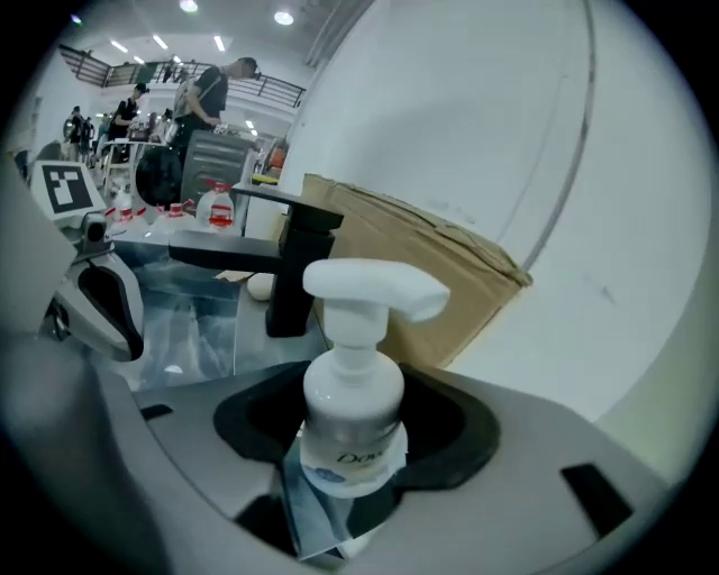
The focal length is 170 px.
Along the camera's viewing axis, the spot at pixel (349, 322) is 0.061 m out.
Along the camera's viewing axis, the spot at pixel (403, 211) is 0.134 m out.
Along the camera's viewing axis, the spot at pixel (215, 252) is 0.118 m out.
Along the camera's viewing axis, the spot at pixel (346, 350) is 0.067 m out.
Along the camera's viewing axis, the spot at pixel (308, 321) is 0.248 m out.
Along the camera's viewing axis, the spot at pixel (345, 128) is 0.365 m out.
